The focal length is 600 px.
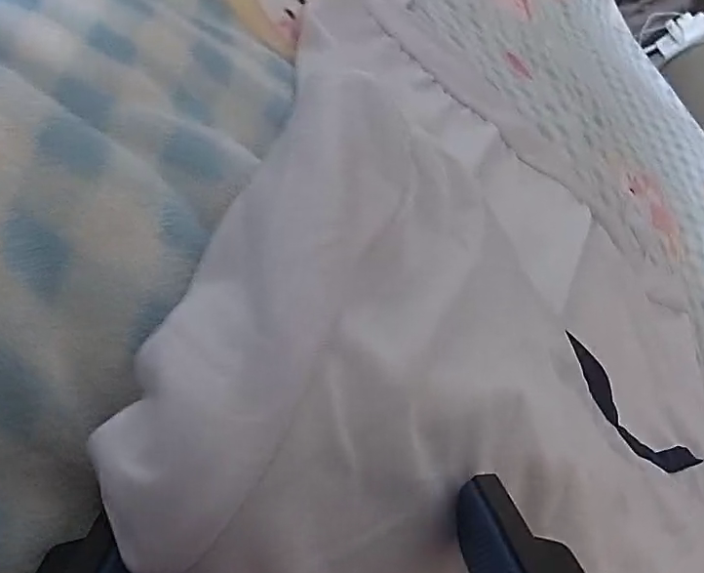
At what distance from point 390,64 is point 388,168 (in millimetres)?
167

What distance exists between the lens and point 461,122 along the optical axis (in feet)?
0.994

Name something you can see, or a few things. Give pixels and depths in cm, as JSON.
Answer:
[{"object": "white garment", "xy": [419, 309], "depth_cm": 12.1}]

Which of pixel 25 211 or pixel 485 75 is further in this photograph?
pixel 485 75

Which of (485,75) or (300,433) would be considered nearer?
(300,433)

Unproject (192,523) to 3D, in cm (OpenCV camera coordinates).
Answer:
(-2.3, 3.4, 8.0)

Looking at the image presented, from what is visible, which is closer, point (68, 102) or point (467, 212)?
point (68, 102)

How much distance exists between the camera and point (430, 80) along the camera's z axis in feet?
1.018

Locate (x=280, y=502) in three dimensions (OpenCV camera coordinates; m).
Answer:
(-0.011, 0.033, 0.088)

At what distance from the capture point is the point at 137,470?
0.263 feet

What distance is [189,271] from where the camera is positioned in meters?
0.122

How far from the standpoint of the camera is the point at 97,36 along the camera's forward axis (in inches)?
5.68

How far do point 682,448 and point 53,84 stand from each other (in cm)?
31.0

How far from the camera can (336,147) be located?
127 mm

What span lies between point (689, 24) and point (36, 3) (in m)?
1.640

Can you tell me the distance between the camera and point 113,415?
0.310 feet

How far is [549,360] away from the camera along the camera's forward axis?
0.168 m

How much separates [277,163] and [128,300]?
0.043 meters
